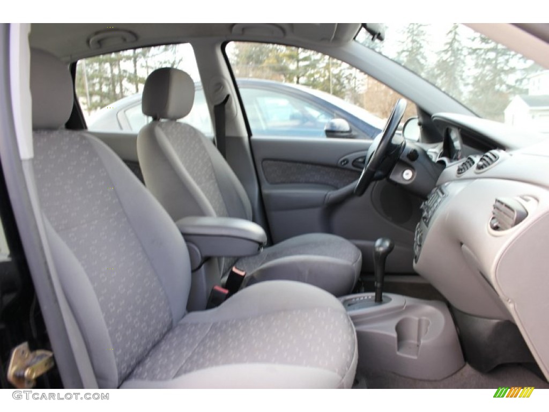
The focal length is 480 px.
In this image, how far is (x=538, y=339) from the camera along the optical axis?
1.15 metres

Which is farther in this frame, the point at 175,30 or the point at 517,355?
the point at 175,30

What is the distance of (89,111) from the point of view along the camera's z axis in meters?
2.71

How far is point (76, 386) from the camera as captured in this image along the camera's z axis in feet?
3.38

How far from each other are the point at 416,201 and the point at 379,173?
0.55 meters

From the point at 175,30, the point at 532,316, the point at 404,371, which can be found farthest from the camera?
the point at 175,30

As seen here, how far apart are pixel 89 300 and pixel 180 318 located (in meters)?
0.46

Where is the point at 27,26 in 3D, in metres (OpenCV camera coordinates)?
(-0.46, -0.33, 0.90)

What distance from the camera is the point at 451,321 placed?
5.62 feet

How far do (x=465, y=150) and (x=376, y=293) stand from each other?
630 millimetres

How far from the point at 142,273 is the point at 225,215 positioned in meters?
0.96

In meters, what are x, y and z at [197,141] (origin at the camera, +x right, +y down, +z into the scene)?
(-0.36, -0.30, 2.22)

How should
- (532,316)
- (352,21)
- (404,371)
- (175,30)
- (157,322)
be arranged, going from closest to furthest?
(352,21) < (532,316) < (157,322) < (404,371) < (175,30)

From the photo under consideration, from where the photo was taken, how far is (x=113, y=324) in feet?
3.93

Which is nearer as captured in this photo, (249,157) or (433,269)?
(433,269)

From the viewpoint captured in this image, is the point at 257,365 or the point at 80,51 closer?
the point at 257,365

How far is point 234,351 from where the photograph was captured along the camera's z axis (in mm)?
1233

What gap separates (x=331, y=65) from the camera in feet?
7.76

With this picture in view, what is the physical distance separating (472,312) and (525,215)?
656 millimetres

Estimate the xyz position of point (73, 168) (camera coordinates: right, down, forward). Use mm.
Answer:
(-538, -101, 1293)

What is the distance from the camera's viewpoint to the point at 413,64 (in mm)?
2121

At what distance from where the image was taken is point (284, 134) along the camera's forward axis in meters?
2.74

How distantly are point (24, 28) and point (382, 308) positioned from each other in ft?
4.65
